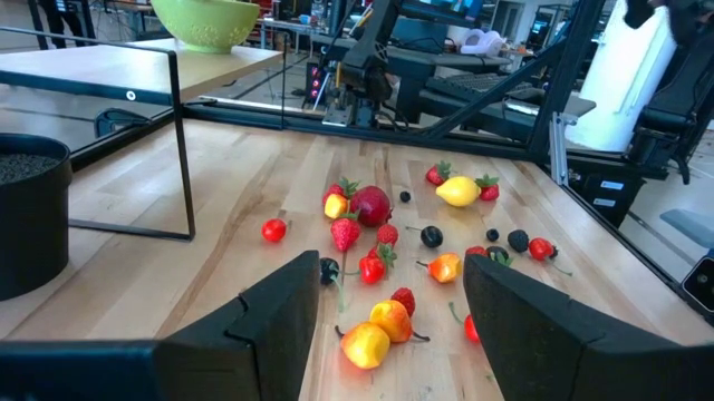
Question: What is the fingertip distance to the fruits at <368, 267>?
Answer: about 248 millimetres

